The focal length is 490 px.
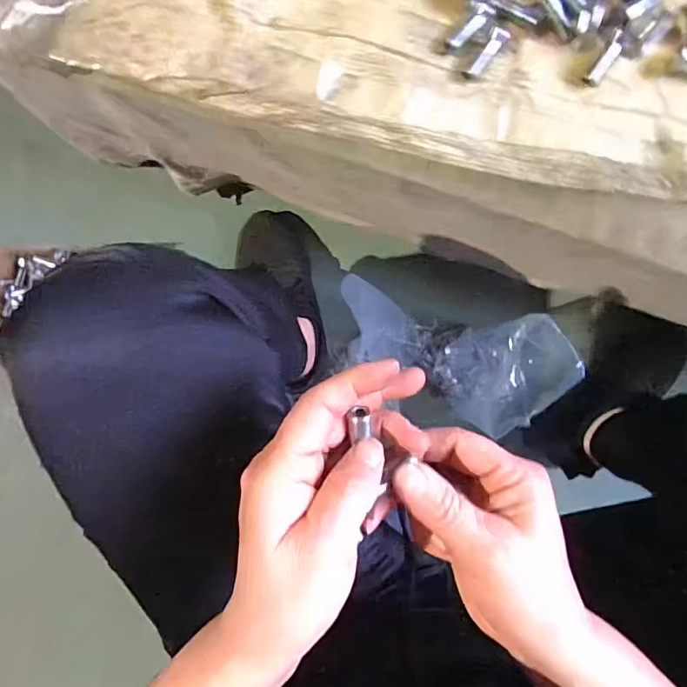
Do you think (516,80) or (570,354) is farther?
(570,354)

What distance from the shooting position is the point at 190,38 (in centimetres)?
32.5

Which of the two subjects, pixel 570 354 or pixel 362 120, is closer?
pixel 362 120

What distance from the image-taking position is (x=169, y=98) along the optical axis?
0.347 m

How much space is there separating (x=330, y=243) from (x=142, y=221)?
0.873ft

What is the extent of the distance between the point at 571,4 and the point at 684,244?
19.1cm

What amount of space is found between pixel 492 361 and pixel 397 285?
15.8cm

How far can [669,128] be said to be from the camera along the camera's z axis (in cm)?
34.0

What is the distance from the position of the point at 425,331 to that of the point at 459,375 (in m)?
0.072

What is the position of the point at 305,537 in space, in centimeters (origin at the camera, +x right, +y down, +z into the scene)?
(-1.5, 7.6, 19.0)

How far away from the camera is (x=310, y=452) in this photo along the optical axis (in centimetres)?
21.0

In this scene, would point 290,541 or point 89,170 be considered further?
point 89,170

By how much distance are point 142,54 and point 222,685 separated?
1.201ft

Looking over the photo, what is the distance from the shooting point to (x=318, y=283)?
2.097 ft

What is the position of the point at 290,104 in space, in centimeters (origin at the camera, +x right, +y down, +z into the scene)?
(-3.7, -16.4, 33.5)

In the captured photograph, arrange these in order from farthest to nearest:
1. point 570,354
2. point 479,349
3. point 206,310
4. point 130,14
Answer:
point 479,349 → point 570,354 → point 130,14 → point 206,310

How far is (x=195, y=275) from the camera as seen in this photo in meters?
0.280

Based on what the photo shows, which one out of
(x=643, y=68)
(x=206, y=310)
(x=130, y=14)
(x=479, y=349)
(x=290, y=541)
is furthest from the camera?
(x=479, y=349)

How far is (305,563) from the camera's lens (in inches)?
7.31

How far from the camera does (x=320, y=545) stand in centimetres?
18.8

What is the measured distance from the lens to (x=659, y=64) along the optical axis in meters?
0.349

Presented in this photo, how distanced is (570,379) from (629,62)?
0.293m

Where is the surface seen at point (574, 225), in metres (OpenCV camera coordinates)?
(0.176, -0.090, 0.373)
